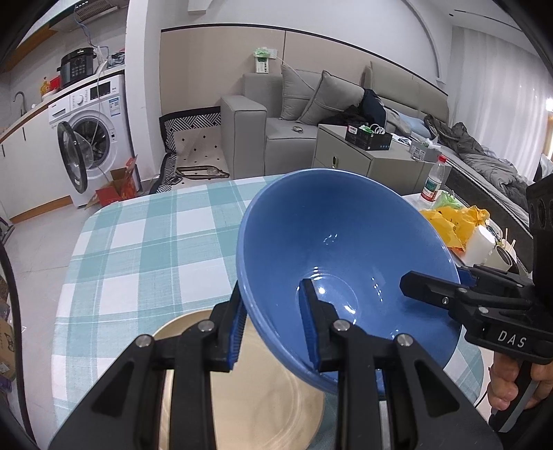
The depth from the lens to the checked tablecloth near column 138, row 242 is 35.0 cm.
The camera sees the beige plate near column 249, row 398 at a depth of 17.5 cm.
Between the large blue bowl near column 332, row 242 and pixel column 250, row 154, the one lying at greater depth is pixel column 250, row 154.
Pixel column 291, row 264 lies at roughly 16.8 cm from the camera.
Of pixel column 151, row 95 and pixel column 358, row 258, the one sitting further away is pixel column 151, row 95.
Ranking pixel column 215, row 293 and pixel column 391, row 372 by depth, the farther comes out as pixel column 215, row 293.
